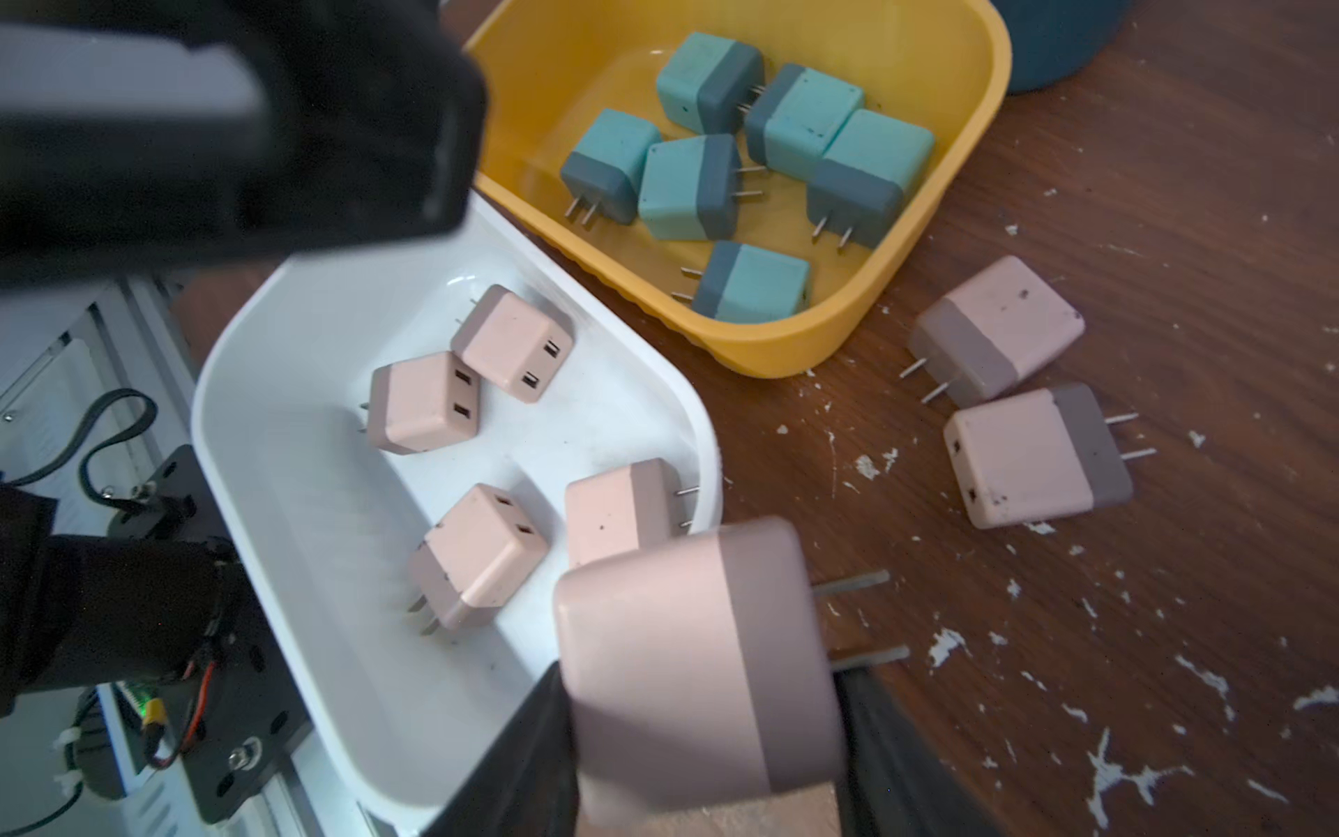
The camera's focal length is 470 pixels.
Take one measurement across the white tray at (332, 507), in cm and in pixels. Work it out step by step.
Real span ~ 16.7 cm
Edges: (272, 629), (594, 297)
Apparent span = sqrt((594 - 272)**2 + (629 - 297)**2) = 463 px
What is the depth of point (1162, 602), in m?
0.168
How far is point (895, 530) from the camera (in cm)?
19.6
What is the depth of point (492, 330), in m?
0.240
